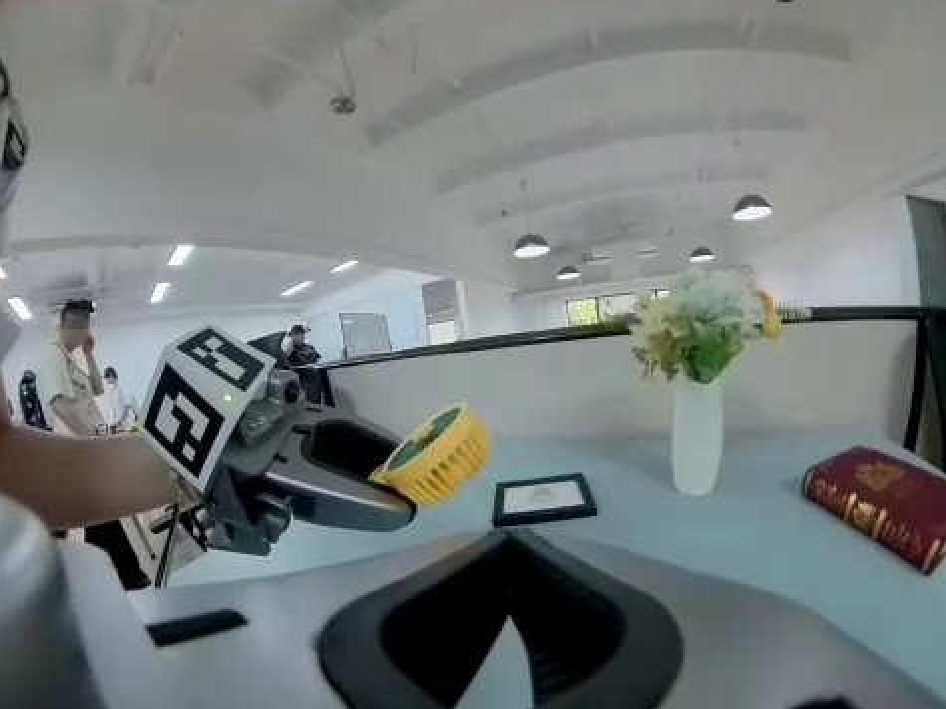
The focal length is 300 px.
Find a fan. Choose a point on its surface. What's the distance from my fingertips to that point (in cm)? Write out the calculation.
Where the fingertips would meet: at (491, 527), depth ≈ 10.7 cm
Fan: at (431, 453), depth ≈ 17.6 cm
Ahead = object depth − fingertip depth = 17.6 − 10.7 = 6.9 cm
Right of the fingertips ≈ -4.1 cm
Down from the fingertips ≈ -1.2 cm
Distance = √(ahead² + right² + down²) = √(6.9² + (-4.1)² + (-1.2)²) = 8.1 cm
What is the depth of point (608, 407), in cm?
68.6
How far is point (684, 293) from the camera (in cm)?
31.1
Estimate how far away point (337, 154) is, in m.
2.690
